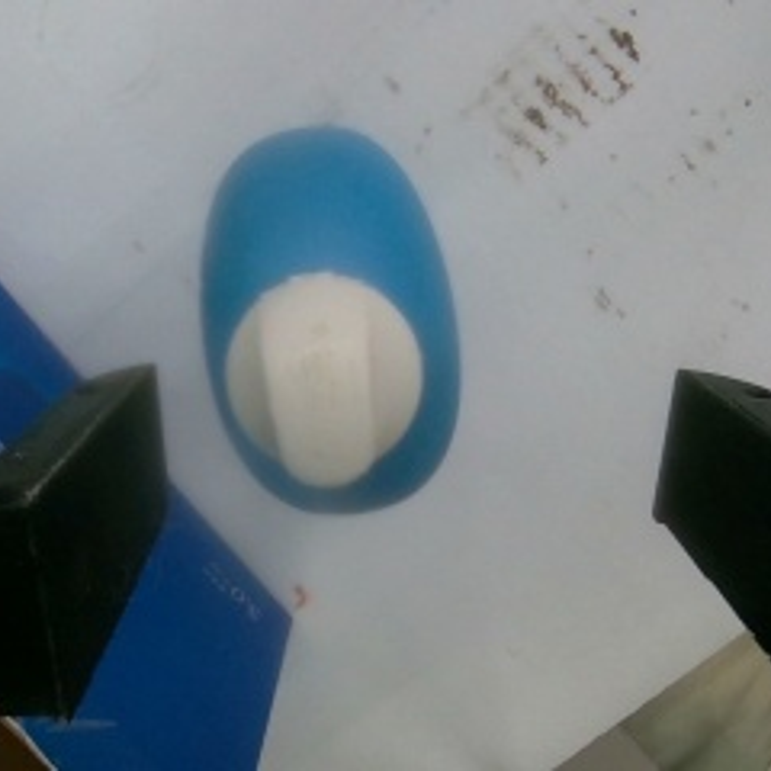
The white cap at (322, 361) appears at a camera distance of 0.11 meters.
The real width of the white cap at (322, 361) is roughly 0.03 meters.
